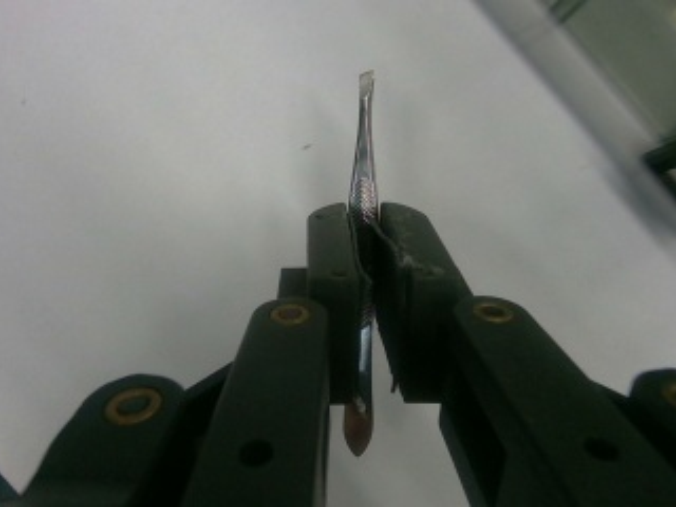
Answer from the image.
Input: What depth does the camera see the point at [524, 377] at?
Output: about 2.4 inches
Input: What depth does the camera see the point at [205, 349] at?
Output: about 4.9 inches
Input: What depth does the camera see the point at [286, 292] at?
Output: about 3.5 inches
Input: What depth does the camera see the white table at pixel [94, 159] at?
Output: about 4.9 inches
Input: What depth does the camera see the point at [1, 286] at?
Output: about 4.9 inches
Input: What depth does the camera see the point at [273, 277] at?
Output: about 5.0 inches
